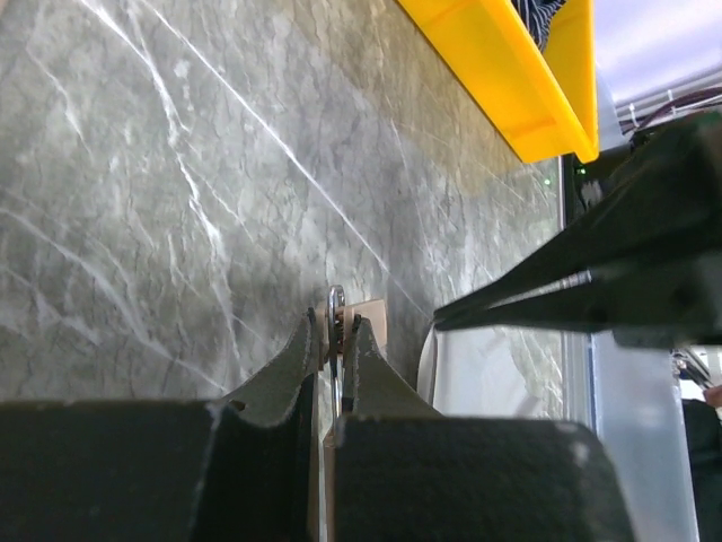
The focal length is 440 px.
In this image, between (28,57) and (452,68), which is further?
(452,68)

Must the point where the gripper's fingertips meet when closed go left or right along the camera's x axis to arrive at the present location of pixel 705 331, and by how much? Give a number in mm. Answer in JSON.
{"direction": "right", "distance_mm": 102}

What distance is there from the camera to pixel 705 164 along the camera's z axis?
122 millimetres

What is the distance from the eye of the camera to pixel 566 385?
41.3cm

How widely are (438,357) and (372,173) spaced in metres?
0.11

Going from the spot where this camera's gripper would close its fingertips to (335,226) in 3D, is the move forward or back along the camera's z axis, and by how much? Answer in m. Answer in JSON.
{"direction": "forward", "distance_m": 0.075}

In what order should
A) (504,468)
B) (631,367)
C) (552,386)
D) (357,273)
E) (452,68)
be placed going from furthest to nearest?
(631,367) → (552,386) → (452,68) → (357,273) → (504,468)

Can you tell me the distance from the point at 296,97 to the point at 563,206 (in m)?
0.37

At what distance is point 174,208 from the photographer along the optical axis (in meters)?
0.16

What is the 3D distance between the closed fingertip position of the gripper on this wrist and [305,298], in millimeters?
57

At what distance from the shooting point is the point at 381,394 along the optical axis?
0.08m

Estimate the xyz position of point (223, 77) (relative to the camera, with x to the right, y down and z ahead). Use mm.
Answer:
(-58, -85, 189)

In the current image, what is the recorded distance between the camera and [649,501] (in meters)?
0.54

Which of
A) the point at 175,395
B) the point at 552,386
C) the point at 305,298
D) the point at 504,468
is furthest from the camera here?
the point at 552,386

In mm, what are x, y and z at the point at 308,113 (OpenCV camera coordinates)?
(-26, -81, 222)

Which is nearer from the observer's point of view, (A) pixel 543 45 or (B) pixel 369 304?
(B) pixel 369 304

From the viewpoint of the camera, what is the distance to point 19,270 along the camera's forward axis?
12.8 cm

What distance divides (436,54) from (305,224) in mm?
200

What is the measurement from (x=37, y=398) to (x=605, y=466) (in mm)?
147

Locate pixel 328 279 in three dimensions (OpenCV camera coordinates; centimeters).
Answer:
(-1.5, 0.3, 21.5)

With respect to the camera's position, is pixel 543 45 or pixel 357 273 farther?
pixel 543 45

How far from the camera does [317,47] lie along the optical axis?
23.4 centimetres

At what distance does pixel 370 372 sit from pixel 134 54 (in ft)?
0.49

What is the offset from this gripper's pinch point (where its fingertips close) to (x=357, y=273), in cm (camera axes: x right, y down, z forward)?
(0.5, -1.8, 8.1)

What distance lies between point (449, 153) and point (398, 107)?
57 mm

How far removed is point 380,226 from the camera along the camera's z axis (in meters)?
0.25

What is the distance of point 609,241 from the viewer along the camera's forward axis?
14.5cm
